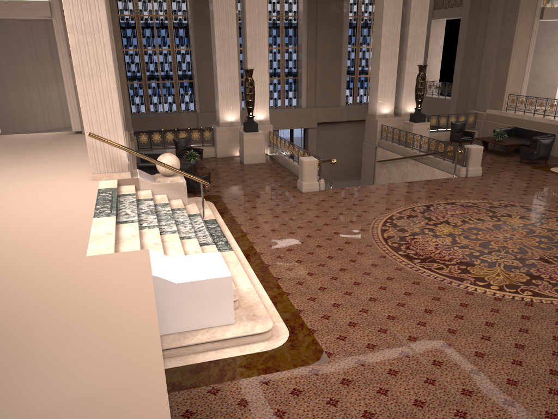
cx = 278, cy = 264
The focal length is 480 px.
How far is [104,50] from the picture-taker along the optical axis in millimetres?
8722

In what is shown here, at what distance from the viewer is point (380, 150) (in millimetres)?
17493

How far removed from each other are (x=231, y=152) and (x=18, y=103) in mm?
10926

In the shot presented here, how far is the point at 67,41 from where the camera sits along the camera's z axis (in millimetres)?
13958

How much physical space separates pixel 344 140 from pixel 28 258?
69.5ft

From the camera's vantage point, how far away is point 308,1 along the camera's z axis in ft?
71.2

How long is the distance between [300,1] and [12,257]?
2036cm

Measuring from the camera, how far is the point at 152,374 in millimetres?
3796

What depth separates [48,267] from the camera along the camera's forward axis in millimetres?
5710

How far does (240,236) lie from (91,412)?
616 cm

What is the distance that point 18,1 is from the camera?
13.2 m

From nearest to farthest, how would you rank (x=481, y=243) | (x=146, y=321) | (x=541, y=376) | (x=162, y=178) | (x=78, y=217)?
(x=146, y=321) → (x=541, y=376) → (x=78, y=217) → (x=481, y=243) → (x=162, y=178)

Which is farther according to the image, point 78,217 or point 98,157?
point 98,157

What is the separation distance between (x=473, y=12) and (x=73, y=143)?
1596 cm

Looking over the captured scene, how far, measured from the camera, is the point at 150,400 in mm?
3517

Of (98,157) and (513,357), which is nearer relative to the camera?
(513,357)

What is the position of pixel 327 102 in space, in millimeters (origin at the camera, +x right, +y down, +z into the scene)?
(2409, -8010, 23709)

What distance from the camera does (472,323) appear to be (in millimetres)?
6294

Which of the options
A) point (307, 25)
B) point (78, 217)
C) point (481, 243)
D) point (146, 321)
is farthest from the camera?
point (307, 25)

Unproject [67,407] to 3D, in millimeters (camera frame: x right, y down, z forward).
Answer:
(-1518, 1028, 3451)

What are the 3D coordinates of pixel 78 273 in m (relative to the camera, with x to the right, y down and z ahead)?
(-2.32, 0.10, 5.55)

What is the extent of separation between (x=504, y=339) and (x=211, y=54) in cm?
1940
